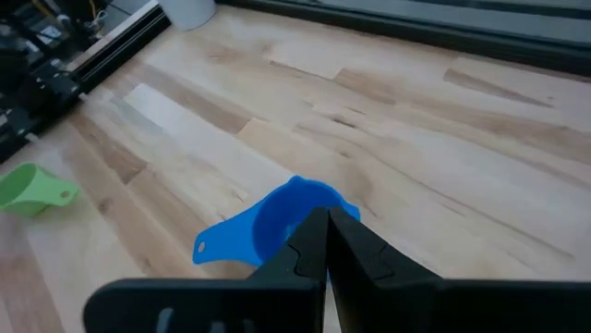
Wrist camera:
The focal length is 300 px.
If the camera may only move in a straight line, which of the green cup at (33, 191) or the medium blue cup at (247, 239) is the longer trip to bump?
=> the green cup
If depth keying removed only the more distant of the medium blue cup at (247, 239) and the green cup at (33, 191), would the green cup at (33, 191) stay in the picture?
=> no
If you flipped this picture across its vertical axis, on which side of the green cup at (33, 191) would the medium blue cup at (247, 239) be: right or left?
=> left
If the gripper was sweeping leftward in the camera view to line up with the green cup at (33, 191) and stopped now, which describes its error, stopped short or overshot?
=> stopped short
